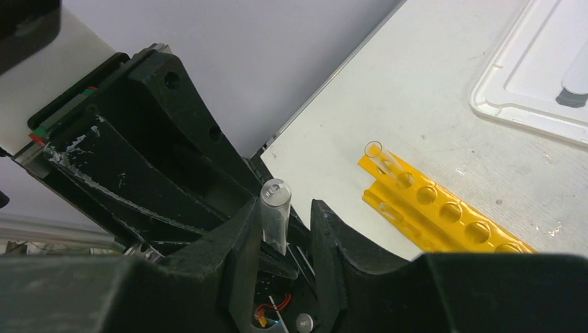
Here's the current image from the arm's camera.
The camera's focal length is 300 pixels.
side offset from the fingertips to the yellow holed rack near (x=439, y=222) (m; positive means right): 0.166
the yellow holed rack distance along gripper axis (m): 0.082
